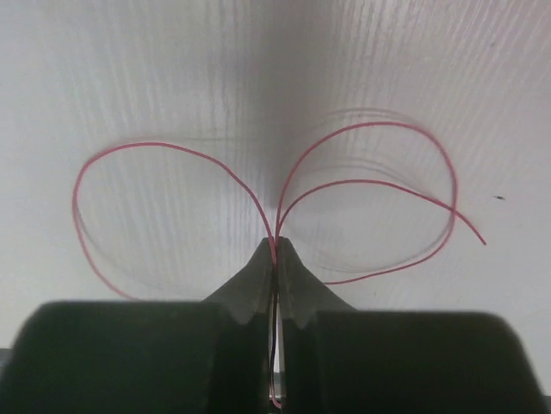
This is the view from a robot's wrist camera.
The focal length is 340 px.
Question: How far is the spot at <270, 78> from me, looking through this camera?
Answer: Around 12.7 centimeters

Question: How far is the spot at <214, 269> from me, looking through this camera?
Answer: Around 19.4 centimeters

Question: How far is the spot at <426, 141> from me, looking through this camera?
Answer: Around 14.0 centimeters

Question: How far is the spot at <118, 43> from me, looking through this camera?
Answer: Around 12.2 centimeters

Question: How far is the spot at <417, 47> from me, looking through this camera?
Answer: Around 11.9 centimeters

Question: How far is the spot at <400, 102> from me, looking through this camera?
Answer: Around 13.0 centimeters

